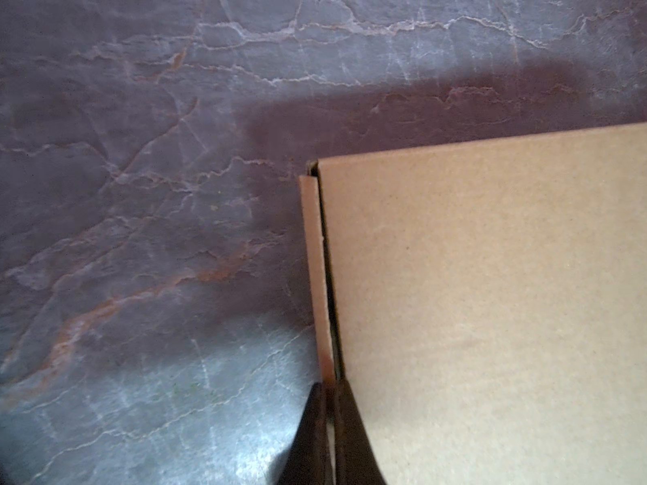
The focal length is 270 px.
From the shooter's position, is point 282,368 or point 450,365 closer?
point 450,365

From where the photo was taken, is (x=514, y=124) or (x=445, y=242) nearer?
(x=445, y=242)

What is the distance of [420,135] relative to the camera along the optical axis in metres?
0.152

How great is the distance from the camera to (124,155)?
11.6 centimetres

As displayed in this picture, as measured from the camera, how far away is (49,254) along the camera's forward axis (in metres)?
0.110

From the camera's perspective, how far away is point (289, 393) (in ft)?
0.433

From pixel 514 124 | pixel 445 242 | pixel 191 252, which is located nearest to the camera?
pixel 445 242

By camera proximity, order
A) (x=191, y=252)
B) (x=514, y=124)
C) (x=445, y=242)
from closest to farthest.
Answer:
(x=445, y=242) < (x=191, y=252) < (x=514, y=124)

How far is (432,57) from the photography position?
0.155 m

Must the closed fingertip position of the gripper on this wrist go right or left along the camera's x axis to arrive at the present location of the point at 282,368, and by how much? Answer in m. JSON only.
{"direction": "left", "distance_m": 0.021}

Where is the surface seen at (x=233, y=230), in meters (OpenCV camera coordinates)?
(-0.041, -0.005, 0.127)

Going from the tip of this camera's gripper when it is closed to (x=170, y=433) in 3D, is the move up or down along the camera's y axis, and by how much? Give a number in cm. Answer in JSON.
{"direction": "down", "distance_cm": 2.7}

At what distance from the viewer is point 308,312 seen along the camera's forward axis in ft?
0.444

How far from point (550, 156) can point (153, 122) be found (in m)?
0.166

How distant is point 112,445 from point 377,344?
115 millimetres

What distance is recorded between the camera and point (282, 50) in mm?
133

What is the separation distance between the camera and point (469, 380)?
0.343 ft

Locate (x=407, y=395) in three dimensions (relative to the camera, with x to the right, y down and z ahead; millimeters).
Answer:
(32, 54, 102)

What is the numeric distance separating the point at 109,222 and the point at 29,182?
3.0cm

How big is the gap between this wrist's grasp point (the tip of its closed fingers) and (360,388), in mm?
13

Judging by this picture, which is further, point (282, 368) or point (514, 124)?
point (514, 124)

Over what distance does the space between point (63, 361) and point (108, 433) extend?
0.033 metres

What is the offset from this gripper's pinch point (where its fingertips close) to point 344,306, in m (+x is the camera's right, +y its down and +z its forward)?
(0.006, -0.029, 0.003)

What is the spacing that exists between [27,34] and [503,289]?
208mm

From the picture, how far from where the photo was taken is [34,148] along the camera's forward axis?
109 millimetres

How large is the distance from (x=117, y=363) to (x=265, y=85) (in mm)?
131

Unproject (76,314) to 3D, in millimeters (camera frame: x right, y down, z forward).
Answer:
(-98, 27, 112)
